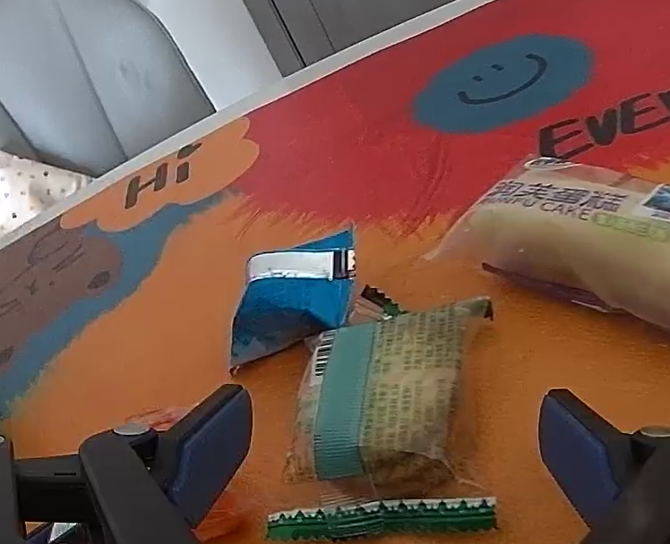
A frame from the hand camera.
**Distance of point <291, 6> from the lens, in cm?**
174.6

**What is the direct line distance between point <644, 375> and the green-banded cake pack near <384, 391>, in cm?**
7.2

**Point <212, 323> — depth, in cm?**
27.7

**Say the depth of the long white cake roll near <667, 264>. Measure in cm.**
15.6

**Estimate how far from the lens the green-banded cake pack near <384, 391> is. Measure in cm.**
17.9

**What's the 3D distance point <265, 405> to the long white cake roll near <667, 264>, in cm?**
13.9

